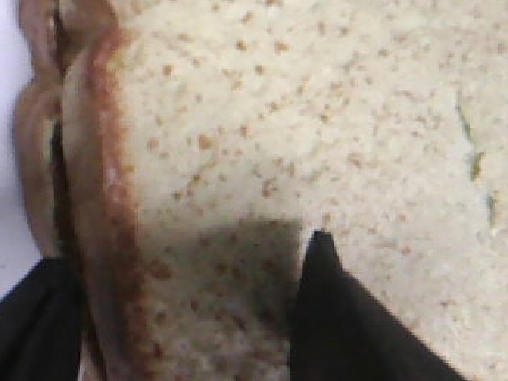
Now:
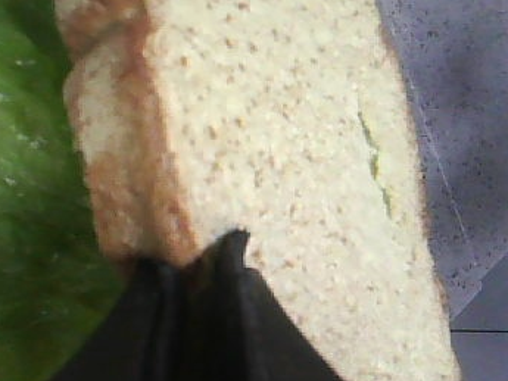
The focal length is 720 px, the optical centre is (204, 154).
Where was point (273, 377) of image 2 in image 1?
on the gripper
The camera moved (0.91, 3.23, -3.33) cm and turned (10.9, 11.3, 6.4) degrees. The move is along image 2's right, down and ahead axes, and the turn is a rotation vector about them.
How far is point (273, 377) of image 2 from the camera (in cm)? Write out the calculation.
In image 1: it moves with the camera, so can't triangulate
Depth by eye: about 8.4 cm
